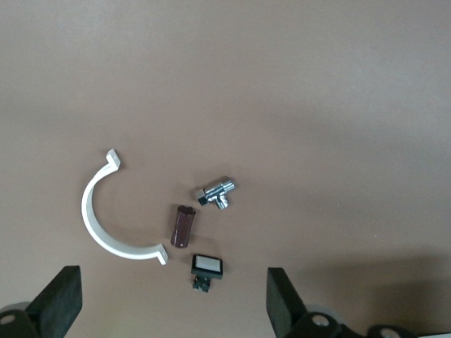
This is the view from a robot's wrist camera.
1. aligned with the metal fitting at (215, 193) within 2 cm?
no
2. How far does the small switch at (207, 266) sit to either side of the jaws? (Unit: cm) Round it.
right: 3 cm
3. how far left-right is the white curved clip at (93, 223) relative to the hand
(Unit: cm) Round it.
left: 15 cm
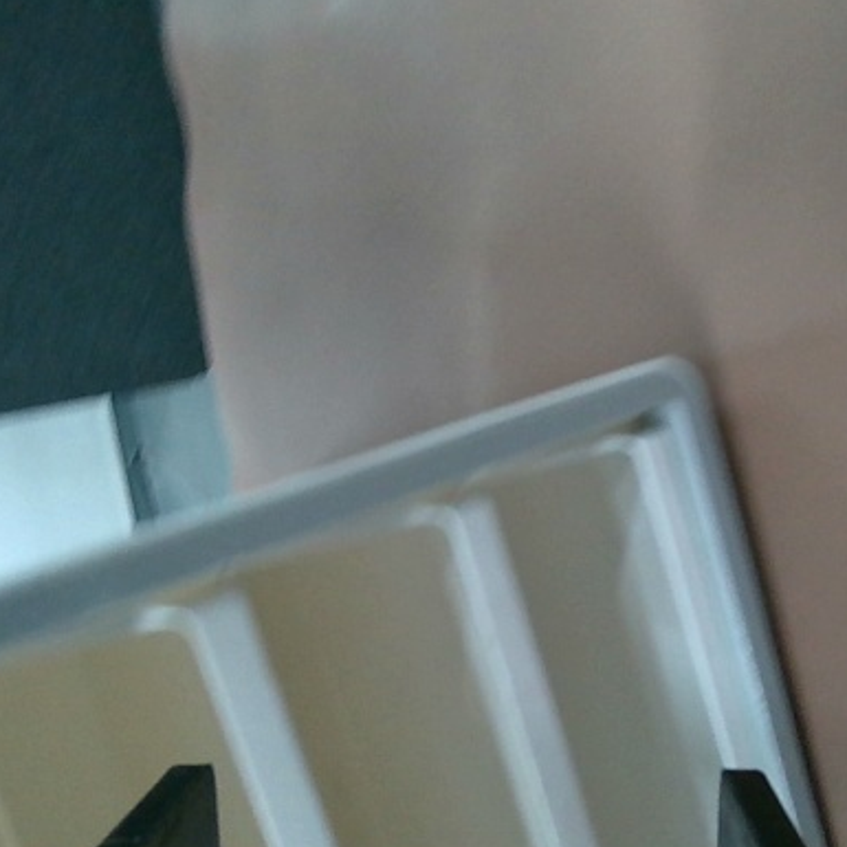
4. How far does the fronts at (364, 727) sit to either side of the jaws? (Unit: cm) Round it.
left: 3 cm
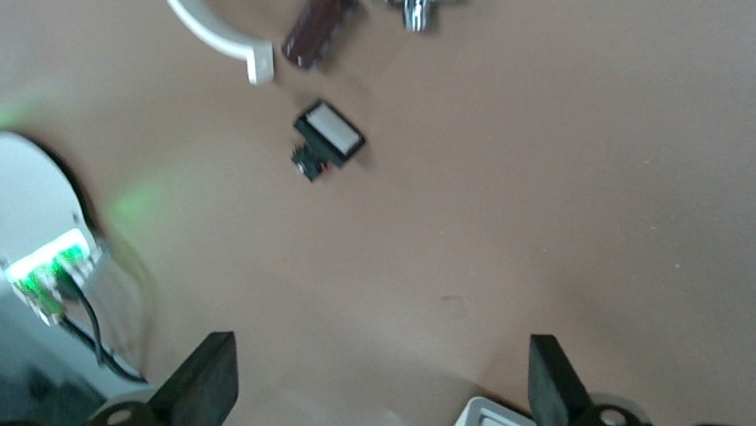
5. How far does the small black switch at (328, 135) sit to either side of the jaws? (Unit: cm) Round it.
left: 5 cm
